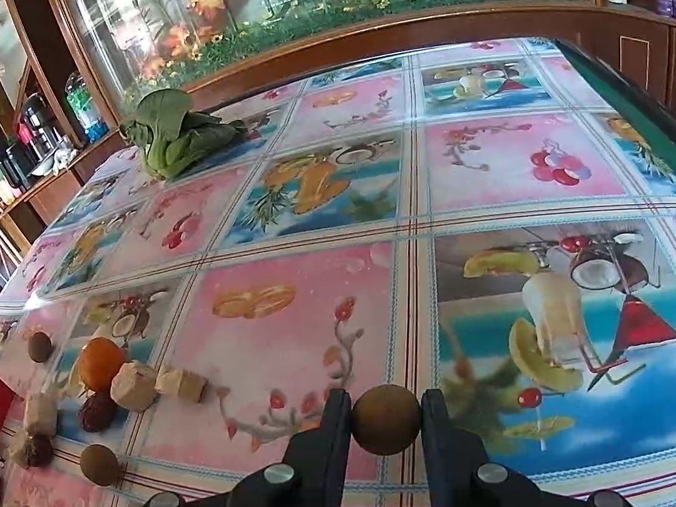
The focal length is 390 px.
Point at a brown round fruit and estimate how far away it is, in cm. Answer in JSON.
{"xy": [387, 412], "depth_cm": 10.9}
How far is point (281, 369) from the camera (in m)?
0.170
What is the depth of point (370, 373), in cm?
15.8
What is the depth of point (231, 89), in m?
1.055
